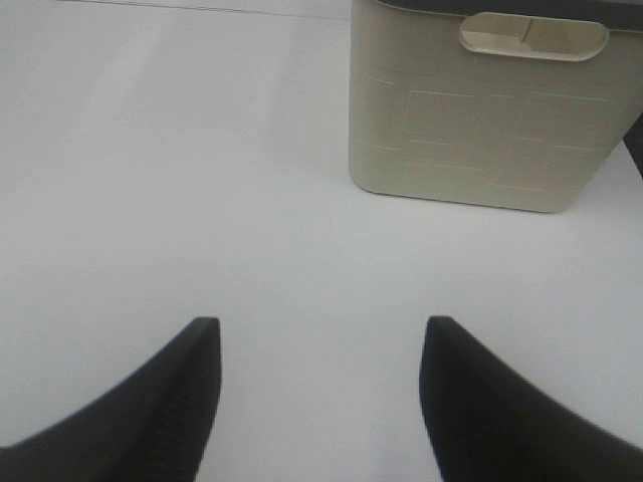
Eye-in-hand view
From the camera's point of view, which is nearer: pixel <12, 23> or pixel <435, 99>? pixel <435, 99>
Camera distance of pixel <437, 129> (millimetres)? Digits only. 399
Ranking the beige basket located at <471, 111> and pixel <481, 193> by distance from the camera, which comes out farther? pixel <481, 193>
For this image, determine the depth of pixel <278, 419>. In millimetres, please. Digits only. 347
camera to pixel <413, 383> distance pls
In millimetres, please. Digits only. 365
